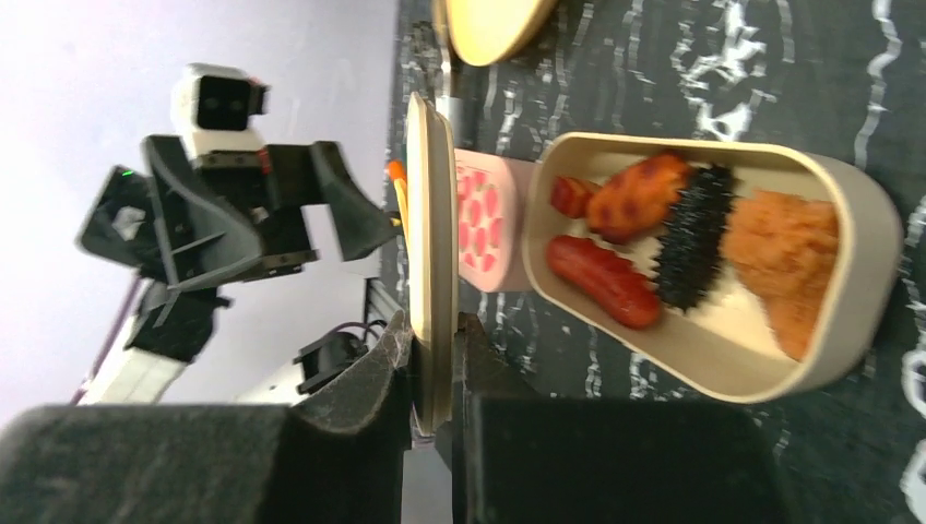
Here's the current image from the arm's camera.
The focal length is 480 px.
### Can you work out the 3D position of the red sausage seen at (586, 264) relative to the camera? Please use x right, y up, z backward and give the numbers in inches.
[2.9, 0.1, -11.1]

